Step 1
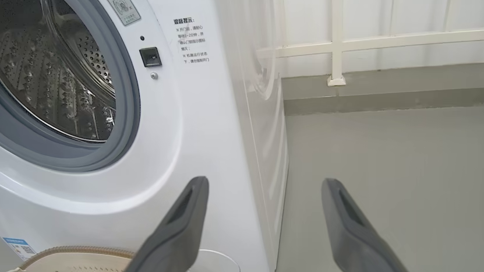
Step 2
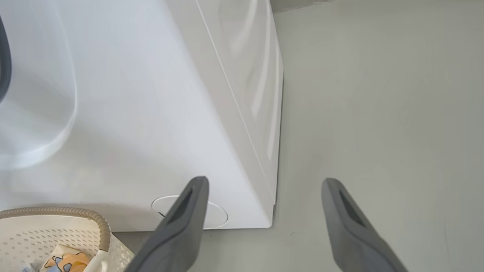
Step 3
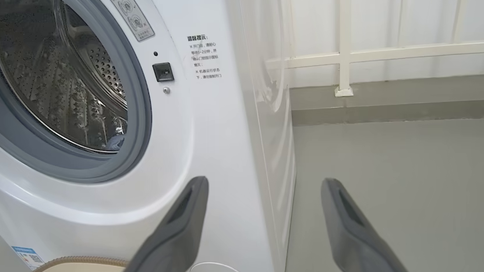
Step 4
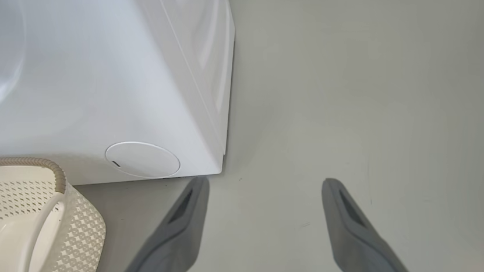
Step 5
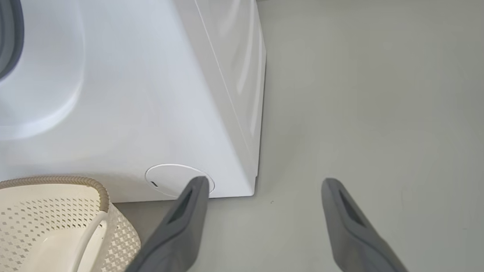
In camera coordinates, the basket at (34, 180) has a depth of 45 centimetres.
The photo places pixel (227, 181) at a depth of 43 centimetres.
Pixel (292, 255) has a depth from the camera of 40 centimetres.
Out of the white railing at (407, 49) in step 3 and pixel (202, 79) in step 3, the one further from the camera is the white railing at (407, 49) in step 3.
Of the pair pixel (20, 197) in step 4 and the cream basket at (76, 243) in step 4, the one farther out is pixel (20, 197) in step 4.
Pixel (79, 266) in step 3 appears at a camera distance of 54 centimetres.
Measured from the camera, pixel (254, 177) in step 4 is 46 centimetres away.
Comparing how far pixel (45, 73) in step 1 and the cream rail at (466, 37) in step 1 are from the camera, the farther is the cream rail at (466, 37) in step 1.
